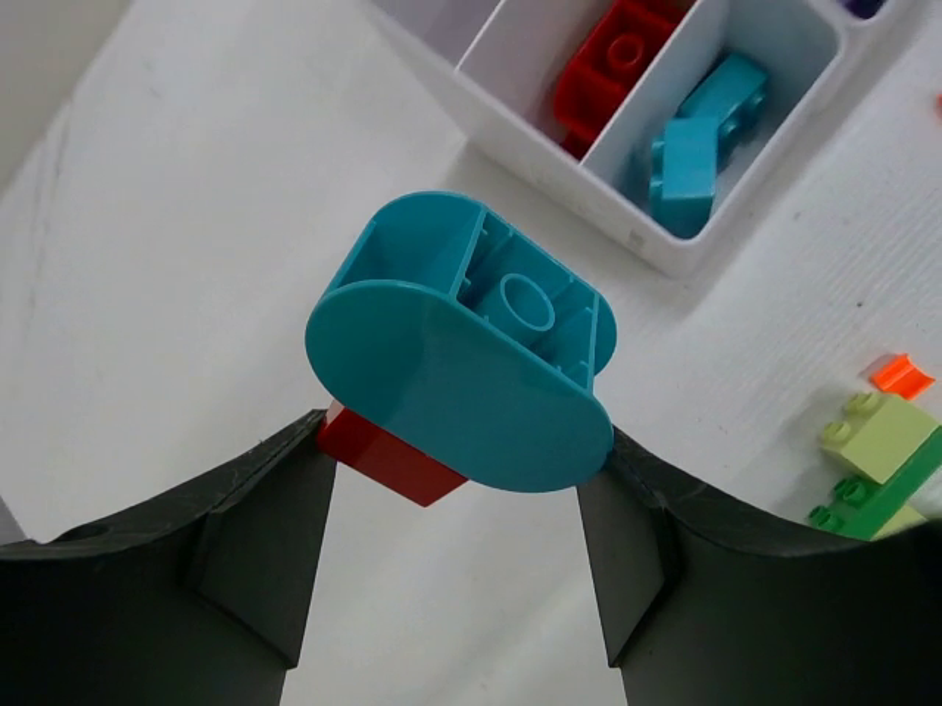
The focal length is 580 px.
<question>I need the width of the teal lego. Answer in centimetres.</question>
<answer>5.7</answer>
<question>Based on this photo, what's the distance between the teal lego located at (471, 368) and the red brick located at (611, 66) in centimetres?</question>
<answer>18.6</answer>
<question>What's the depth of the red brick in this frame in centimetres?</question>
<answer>23.2</answer>
